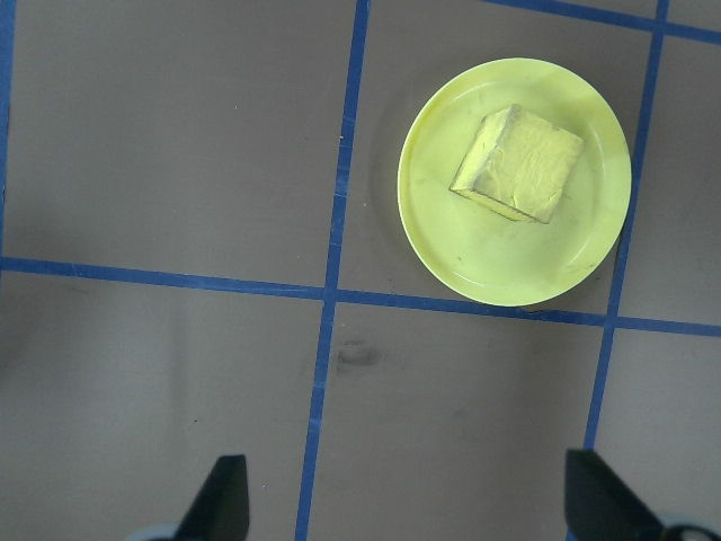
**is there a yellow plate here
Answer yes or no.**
Yes.

